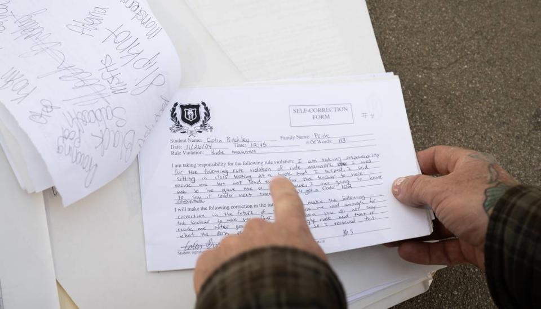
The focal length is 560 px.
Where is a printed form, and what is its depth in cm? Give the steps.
Location: (267, 144)
Edge pixels: (141, 183), (414, 151)
Span in pixels = sqrt((414 - 141)^2 + (183 - 151)^2) = 275 px
Physical span: about 21.8 cm
Distance = focal length * physical span / span in pixels = 560 * 21.8 / 275 = 44.4 cm
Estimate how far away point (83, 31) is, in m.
0.420
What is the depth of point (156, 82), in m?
0.427
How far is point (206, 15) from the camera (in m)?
0.473
